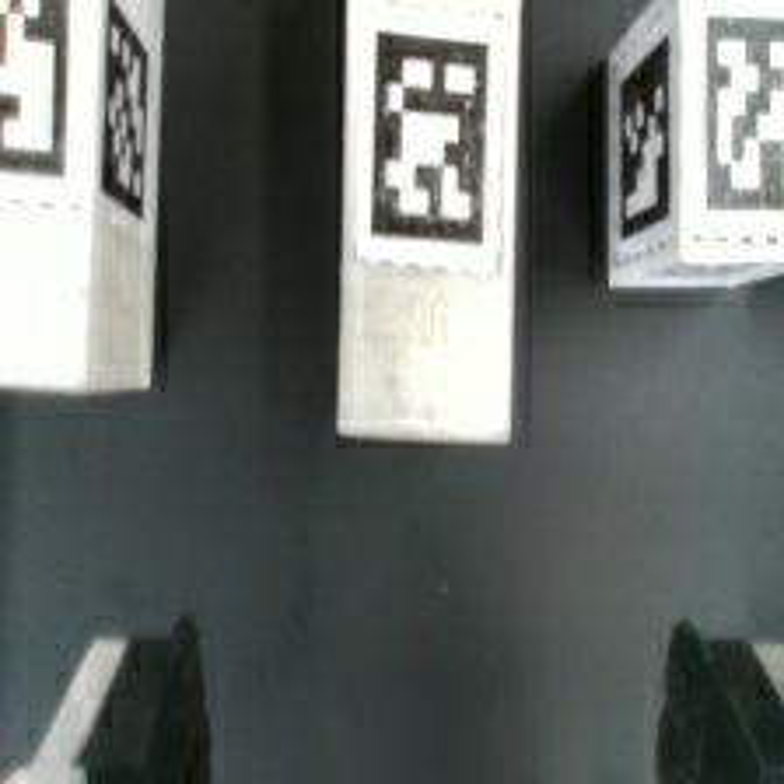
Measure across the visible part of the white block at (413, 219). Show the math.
Real size ≈ 3.0 cm
Edges: (346, 218), (517, 222)
Size in the image = √((517 - 346)² + (222 - 218)²) = 171 px
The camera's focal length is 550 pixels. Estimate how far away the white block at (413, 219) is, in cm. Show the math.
Distance from the camera = focal length × real size / size in the image = 550 × 3.0 / 171 = 9.6 cm
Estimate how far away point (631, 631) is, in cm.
13.0
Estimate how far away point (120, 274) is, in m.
0.103
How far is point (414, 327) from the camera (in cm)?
9.5
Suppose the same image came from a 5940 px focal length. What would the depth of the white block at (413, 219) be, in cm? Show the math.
Distance from the camera = focal length × real size / size in the image = 5940 × 3.0 / 171 = 104.2 cm
